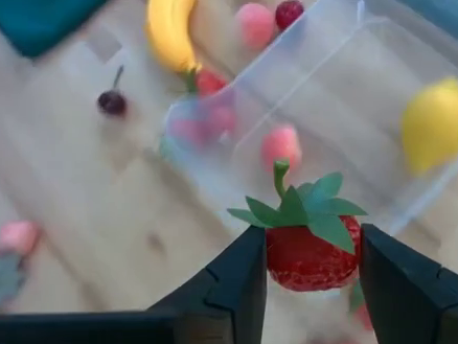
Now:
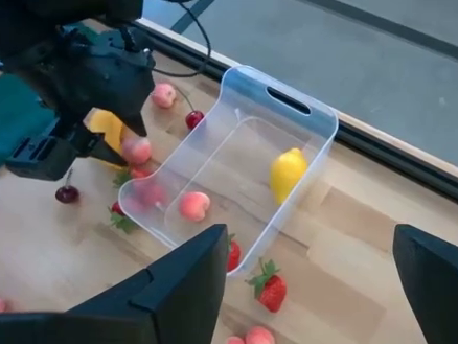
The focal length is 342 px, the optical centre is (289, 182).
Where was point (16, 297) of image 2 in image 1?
[50, 227]
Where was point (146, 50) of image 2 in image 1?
moved
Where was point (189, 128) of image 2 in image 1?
[281, 25]
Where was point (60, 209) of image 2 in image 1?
[103, 121]
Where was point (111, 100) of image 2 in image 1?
moved
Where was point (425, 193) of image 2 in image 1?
out of view
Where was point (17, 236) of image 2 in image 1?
[54, 148]
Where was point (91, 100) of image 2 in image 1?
moved
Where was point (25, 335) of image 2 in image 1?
on the gripper
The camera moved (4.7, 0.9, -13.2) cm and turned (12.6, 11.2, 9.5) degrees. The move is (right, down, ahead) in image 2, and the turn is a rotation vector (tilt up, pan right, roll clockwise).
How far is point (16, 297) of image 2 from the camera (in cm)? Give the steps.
In image 1: (50, 227)
Lens distortion: too large to triangulate
Depth by eye: about 35.6 cm
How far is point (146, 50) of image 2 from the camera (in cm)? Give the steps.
In image 1: it moved, so can't triangulate
Depth by eye: about 32.1 cm
